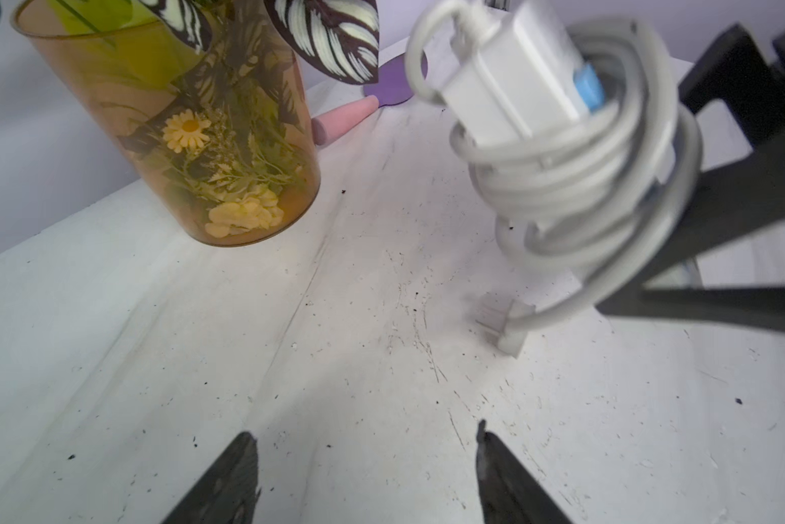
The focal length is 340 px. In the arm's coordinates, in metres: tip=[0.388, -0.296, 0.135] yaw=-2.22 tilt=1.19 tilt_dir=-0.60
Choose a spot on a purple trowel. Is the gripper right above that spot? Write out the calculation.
Purple trowel: at (349, 115)
Spot straight below the gripper: (394, 510)
Error right in the image: about -0.031 m
Error up in the image: about 0.328 m
Image right, in the arm's axes = (cos(yaw), sin(yaw)) = (cos(-2.22), sin(-2.22)) = (-0.605, -0.797)
Image up, in the arm's axes = (-sin(yaw), cos(yaw)) = (0.797, -0.605)
Move = error right * image right + error up * image up = -0.031 * (-0.605, -0.797) + 0.328 * (0.797, -0.605) = (0.280, -0.174) m
Goal = tip + move = (0.388, -0.296) + (0.280, -0.174) = (0.668, -0.470) m
Distance to move = sqrt(0.280^2 + (-0.174)^2) = 0.330 m
Lined up (within 0.02 m)? 0.330 >= 0.02, so no
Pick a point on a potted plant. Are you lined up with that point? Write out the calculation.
Potted plant: at (163, 63)
Spot straight below the gripper: (394, 510)
Error right in the image: about -0.111 m
Error up in the image: about 0.176 m
Image right, in the arm's axes = (cos(yaw), sin(yaw)) = (cos(-2.22), sin(-2.22)) = (-0.605, -0.797)
Image up, in the arm's axes = (-sin(yaw), cos(yaw)) = (0.797, -0.605)
Move = error right * image right + error up * image up = -0.111 * (-0.605, -0.797) + 0.176 * (0.797, -0.605) = (0.207, -0.018) m
Goal = tip + move = (0.388, -0.296) + (0.207, -0.018) = (0.595, -0.314) m
Distance to move = sqrt(0.207^2 + (-0.018)^2) = 0.208 m
Lined up (within 0.02 m)? 0.208 >= 0.02, so no
